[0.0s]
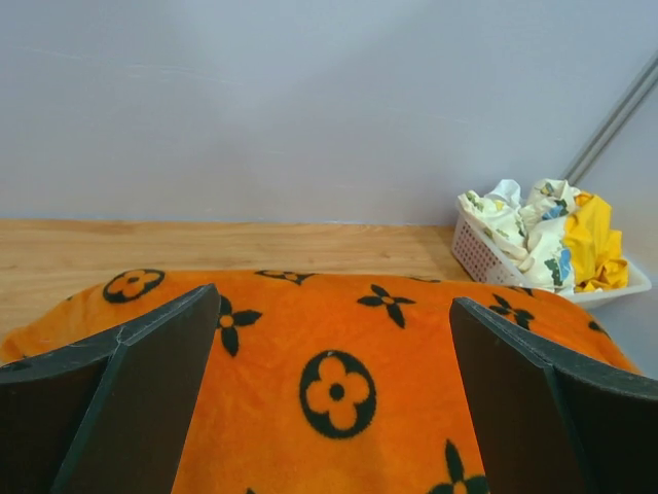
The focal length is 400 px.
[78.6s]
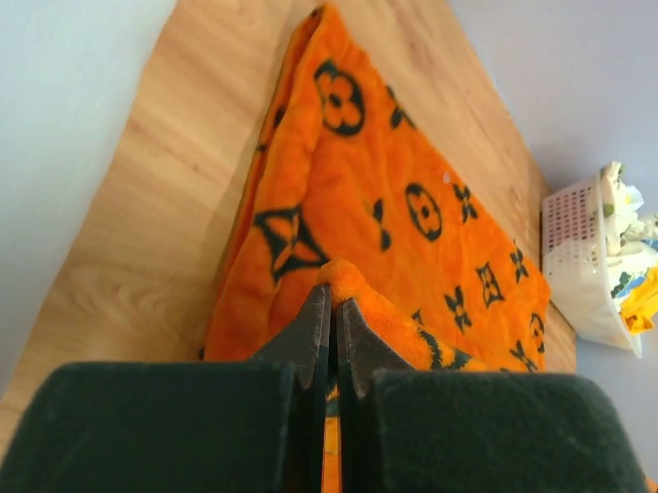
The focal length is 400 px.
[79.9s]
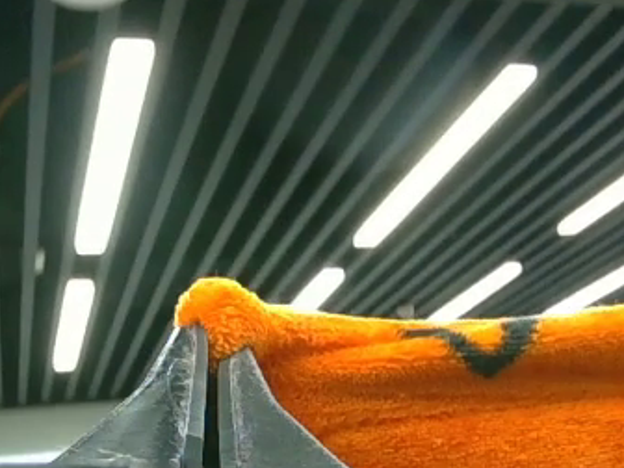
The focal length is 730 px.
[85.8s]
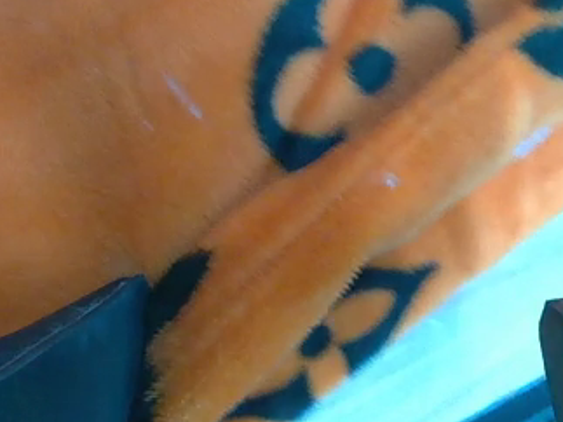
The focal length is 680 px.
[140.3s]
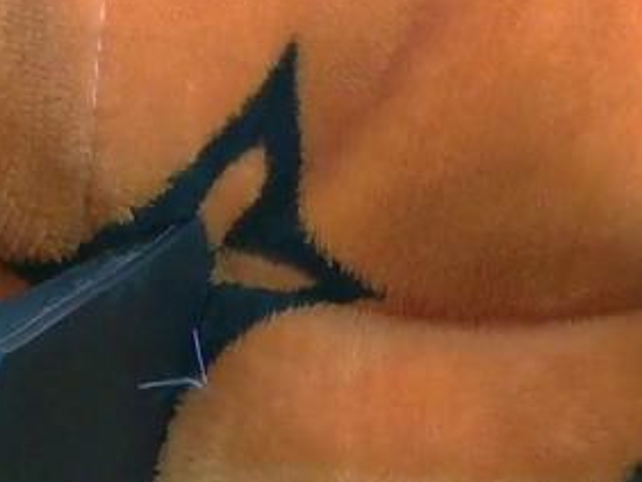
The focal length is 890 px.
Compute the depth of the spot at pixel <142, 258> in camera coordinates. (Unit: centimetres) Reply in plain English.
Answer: Approximately 12.8 cm.
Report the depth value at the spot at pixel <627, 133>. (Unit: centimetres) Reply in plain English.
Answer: The depth is 11.7 cm.
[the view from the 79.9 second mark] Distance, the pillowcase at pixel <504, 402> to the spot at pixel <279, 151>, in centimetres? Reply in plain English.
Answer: Approximately 266.5 cm.
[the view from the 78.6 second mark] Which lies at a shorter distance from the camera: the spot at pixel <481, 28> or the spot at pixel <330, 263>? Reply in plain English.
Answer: The nearer one is the spot at pixel <330, 263>.
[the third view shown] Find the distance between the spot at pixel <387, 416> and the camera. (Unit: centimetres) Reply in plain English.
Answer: It's roughly 17.7 cm from the lens.
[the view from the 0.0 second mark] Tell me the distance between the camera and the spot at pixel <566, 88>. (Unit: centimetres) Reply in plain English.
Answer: Around 71.8 cm.
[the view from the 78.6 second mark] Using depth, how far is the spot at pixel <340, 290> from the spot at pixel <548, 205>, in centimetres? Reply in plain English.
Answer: About 72.2 cm apart.
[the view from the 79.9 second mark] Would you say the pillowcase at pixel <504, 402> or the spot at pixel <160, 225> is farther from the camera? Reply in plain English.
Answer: The spot at pixel <160, 225> is further away.
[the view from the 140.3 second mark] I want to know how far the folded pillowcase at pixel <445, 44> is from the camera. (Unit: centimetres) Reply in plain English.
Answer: Roughly 12.1 cm from the viewpoint.
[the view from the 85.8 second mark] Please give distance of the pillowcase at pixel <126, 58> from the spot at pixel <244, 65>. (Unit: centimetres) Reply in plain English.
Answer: My estimate is 2.6 cm.
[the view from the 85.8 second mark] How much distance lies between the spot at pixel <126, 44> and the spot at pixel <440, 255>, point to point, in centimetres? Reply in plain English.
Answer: 9.9 cm or so.
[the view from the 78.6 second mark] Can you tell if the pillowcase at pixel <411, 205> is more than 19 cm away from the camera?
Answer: Yes.
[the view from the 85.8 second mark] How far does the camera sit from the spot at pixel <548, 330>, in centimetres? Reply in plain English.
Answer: Estimated at 14.1 cm.
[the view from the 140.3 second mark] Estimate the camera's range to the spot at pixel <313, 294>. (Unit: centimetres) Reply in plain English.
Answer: Around 13.5 cm.
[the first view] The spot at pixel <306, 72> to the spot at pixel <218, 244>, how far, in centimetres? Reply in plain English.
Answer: Just about 28.6 cm.
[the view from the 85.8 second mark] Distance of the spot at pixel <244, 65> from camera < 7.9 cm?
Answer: No.
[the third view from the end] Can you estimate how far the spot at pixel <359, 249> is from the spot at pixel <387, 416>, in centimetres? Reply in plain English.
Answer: Around 321.3 cm.
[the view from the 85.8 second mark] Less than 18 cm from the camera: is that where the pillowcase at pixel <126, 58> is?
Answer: Yes.
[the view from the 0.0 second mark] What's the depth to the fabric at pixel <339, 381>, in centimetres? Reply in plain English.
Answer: Somewhere near 29.1 cm.
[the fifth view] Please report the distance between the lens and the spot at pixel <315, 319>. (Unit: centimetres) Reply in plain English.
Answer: That's 13.5 cm.
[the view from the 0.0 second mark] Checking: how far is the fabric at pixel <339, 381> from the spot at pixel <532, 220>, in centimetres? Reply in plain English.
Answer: About 57.4 cm.
